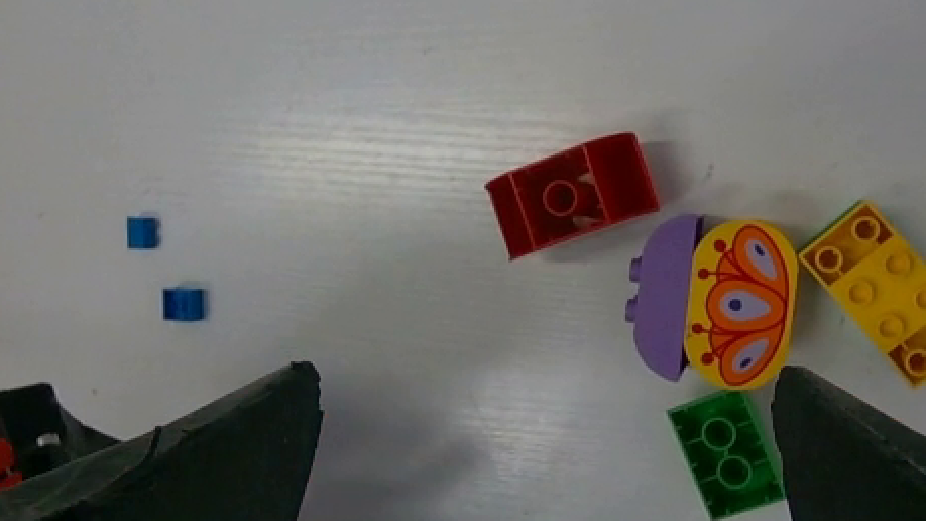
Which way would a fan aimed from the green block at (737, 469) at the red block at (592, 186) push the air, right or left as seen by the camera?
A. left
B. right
A
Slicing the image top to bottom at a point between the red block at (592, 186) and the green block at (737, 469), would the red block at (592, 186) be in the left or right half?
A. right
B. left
B
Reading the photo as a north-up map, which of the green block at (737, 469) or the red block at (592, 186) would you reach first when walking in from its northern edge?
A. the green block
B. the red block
B
